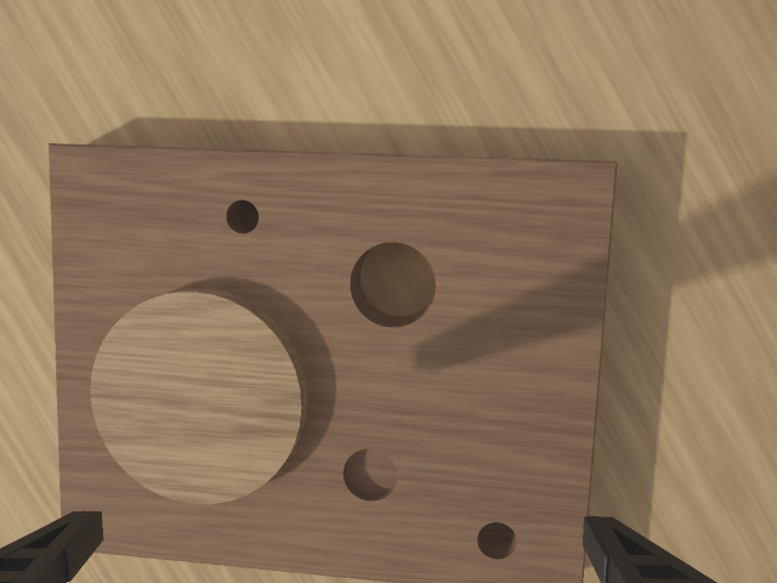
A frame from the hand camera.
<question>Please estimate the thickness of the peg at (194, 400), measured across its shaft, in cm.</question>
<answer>5.3 centimeters</answer>
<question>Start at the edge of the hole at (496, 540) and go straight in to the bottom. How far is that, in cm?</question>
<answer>0.8 centimeters</answer>
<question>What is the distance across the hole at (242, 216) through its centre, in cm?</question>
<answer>0.8 centimeters</answer>
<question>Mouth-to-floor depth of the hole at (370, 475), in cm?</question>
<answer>0.4 centimeters</answer>
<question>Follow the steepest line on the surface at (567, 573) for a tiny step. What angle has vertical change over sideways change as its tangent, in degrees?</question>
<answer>0 deg</answer>
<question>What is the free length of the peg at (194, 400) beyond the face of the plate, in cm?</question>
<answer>0.6 centimeters</answer>
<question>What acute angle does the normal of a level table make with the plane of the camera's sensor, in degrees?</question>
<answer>79 deg</answer>
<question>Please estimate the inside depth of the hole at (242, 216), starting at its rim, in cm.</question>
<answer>1.1 centimeters</answer>
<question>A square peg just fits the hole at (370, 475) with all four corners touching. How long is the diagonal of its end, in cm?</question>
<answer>1.4 centimeters</answer>
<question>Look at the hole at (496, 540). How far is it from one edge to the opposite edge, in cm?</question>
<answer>1.0 centimeters</answer>
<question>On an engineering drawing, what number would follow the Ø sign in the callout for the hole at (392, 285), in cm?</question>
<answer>2.0 centimeters</answer>
